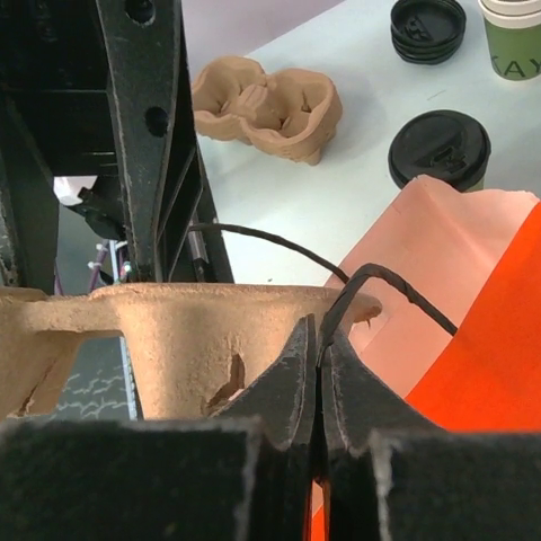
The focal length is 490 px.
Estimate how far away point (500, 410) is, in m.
0.218
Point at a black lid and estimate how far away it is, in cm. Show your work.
Pixel: (441, 147)
Edges: (389, 147), (490, 152)
Size in the image = √((490 − 389)² + (152 − 147)²) = 101 px
Real size ≈ 8.7 cm
Depth = focal length × real size ÷ size in the image = 490 × 8.7 ÷ 101 = 42.2 cm
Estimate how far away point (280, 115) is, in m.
0.610
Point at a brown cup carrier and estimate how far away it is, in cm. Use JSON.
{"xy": [275, 112], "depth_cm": 60.5}
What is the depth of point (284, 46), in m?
0.721
